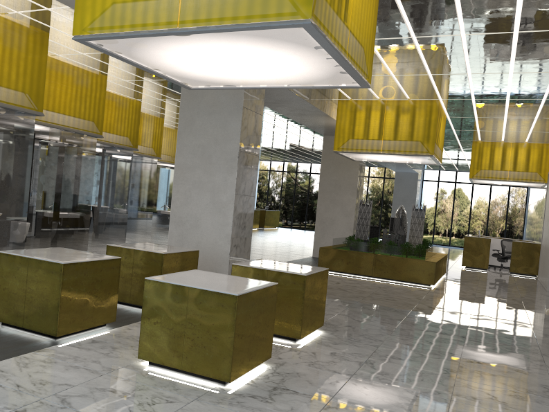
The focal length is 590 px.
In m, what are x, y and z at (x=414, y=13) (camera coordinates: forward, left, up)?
(11.52, -2.45, 3.48)

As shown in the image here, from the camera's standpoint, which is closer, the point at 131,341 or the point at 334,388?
the point at 334,388

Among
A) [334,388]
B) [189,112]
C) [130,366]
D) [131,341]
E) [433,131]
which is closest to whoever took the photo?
[130,366]

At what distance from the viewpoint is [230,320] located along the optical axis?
7.08m

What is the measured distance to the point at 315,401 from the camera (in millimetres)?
7205

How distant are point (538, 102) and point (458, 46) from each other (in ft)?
23.4

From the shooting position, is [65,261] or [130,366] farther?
[65,261]

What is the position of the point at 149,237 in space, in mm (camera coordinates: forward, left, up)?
(27699, 5888, -1532)

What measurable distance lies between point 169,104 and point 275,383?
18164 mm

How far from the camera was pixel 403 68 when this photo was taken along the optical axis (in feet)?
52.4

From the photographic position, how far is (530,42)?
1323 cm

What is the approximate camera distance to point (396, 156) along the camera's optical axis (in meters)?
21.1

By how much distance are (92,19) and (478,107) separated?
16456mm

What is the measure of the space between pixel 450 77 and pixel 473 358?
27.6 ft

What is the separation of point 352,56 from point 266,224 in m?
41.0

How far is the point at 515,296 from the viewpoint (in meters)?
20.9

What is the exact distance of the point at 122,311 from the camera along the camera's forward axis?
34.7ft

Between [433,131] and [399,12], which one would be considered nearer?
[399,12]

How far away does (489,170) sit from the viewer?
30.0m

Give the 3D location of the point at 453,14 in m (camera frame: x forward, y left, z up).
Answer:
(11.52, -3.10, 3.42)

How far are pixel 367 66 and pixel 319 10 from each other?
277cm

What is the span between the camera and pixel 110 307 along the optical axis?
9135mm

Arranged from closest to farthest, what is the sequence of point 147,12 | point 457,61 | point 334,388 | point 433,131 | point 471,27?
point 147,12, point 334,388, point 471,27, point 457,61, point 433,131
